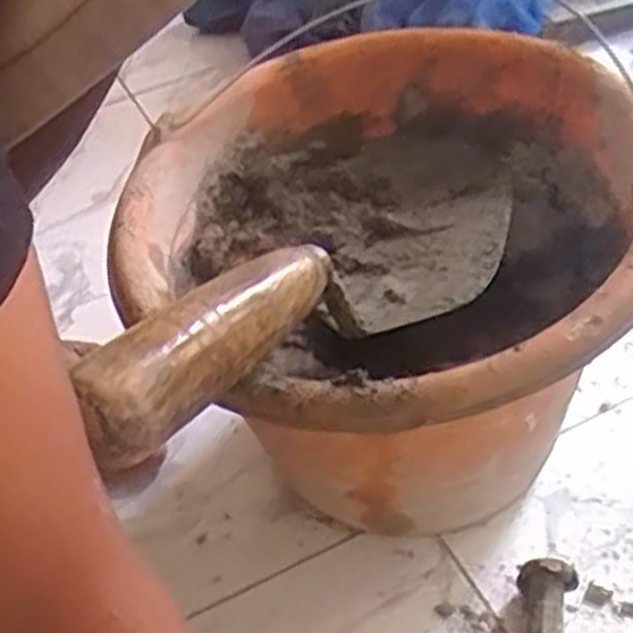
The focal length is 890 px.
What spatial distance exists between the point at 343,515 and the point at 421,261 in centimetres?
13.2

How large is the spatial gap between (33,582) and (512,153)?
341 mm

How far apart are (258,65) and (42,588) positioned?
1.024 feet

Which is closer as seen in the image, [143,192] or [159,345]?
[159,345]

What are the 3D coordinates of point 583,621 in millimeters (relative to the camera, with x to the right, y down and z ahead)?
(125, 143, 408)

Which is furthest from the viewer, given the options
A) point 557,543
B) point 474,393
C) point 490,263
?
point 557,543

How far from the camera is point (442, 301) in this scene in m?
0.374

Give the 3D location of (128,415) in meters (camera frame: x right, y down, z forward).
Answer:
(-0.053, 0.028, 0.255)

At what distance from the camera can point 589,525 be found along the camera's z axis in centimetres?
44.2

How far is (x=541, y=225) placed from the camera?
1.445 feet

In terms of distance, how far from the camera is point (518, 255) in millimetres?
438

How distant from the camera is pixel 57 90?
0.267 meters

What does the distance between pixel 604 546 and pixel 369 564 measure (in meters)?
0.117

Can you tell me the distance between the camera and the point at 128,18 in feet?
0.842

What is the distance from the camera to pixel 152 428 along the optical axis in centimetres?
26.2

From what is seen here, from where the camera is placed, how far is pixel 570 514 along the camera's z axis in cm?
45.0

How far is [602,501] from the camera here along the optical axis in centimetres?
45.1

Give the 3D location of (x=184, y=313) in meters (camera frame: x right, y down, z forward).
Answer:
(-0.042, -0.001, 0.286)

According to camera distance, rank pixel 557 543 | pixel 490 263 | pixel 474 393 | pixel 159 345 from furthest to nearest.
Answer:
pixel 557 543 → pixel 490 263 → pixel 474 393 → pixel 159 345

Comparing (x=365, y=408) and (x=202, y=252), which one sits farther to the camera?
(x=202, y=252)

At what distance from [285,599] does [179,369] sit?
0.209 m

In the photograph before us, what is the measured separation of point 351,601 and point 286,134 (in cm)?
24.2

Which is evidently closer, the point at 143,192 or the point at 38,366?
the point at 38,366
